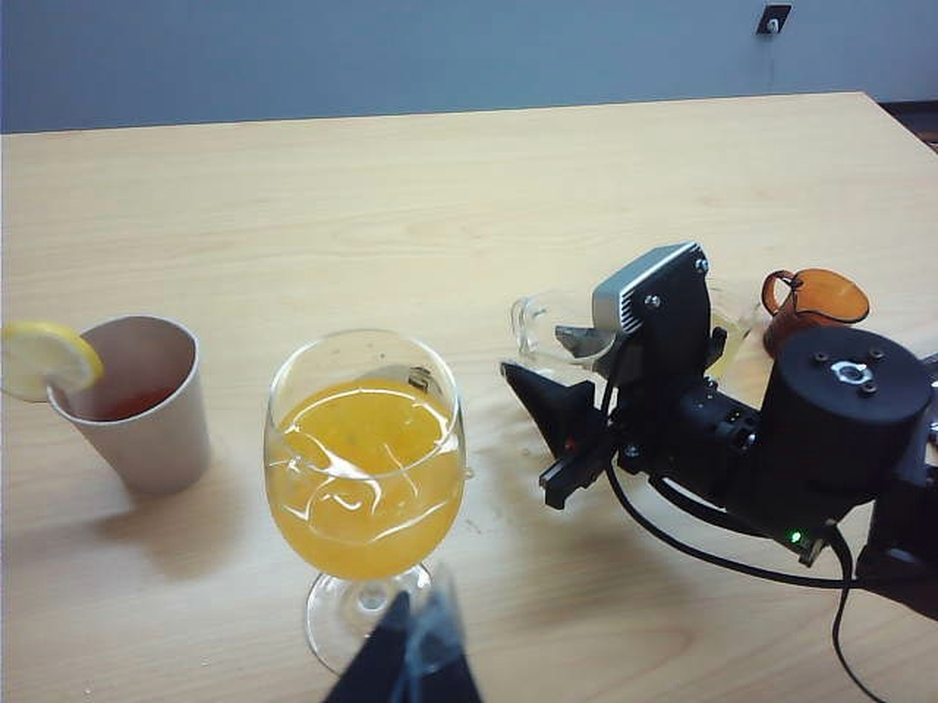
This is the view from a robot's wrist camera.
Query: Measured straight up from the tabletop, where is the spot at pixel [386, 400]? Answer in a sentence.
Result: It's 170 millimeters up.
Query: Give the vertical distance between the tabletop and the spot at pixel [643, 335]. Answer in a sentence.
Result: Its height is 149 millimeters.
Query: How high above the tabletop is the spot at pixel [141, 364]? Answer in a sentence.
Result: It's 62 millimeters up.
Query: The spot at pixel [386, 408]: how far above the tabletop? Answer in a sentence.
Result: Its height is 170 millimeters.
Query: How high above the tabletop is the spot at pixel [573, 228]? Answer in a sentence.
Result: It's 0 millimeters up.
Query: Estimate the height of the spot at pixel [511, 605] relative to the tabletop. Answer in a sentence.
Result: Its height is 0 millimeters.
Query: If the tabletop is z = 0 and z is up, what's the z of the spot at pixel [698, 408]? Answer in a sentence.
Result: Its height is 115 millimeters.
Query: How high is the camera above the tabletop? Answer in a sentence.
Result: The camera is at 385 millimeters.
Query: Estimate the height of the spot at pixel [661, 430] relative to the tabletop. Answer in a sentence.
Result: Its height is 100 millimeters.
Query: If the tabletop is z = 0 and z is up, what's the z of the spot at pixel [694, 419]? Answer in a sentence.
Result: It's 114 millimeters up.
